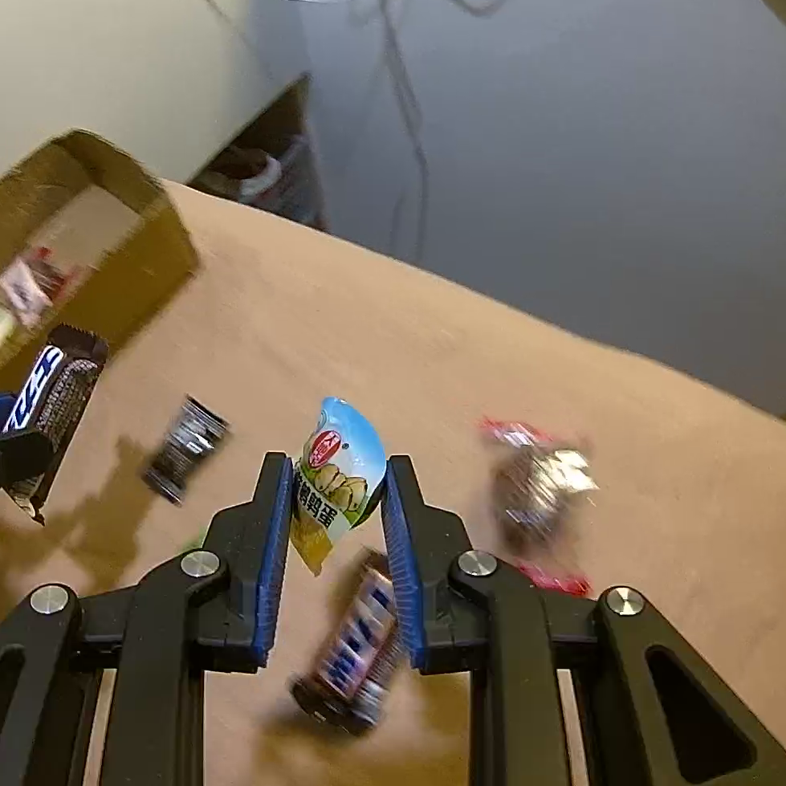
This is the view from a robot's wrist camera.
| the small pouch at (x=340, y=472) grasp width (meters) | 0.021 |
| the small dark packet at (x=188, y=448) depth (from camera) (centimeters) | 23.8 |
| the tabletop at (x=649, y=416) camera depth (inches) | 8.6 |
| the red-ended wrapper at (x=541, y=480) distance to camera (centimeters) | 19.0 |
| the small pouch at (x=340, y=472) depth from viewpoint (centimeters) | 10.9 |
